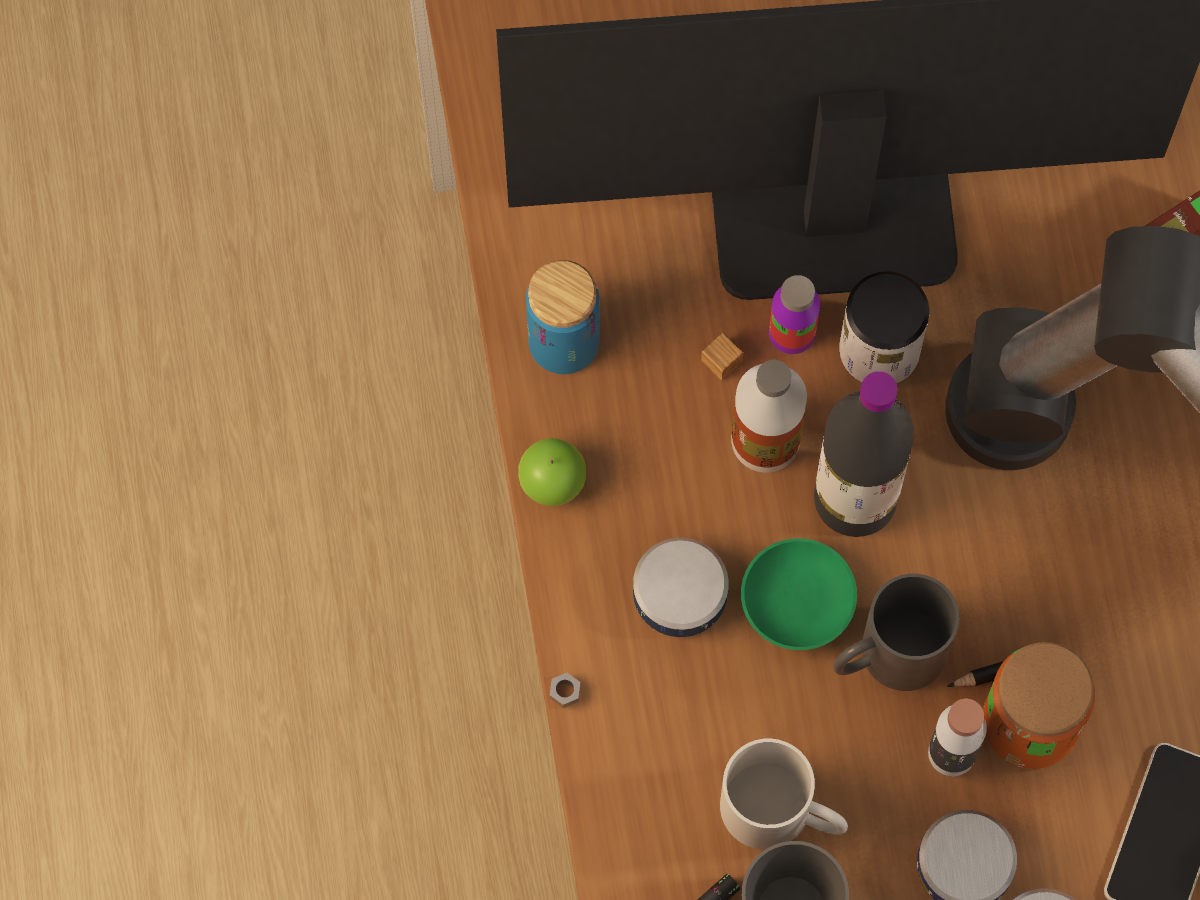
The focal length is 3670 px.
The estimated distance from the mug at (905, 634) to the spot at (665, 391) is 1.0 ft.
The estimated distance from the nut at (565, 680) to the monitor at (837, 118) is 1.8 ft.
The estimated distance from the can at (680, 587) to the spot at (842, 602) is 0.5 ft.
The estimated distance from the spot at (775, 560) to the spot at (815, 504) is 0.2 ft.
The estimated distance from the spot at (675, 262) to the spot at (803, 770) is 1.7 ft.
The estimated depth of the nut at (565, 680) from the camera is 10.7 ft.
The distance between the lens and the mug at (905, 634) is 10.7 ft.
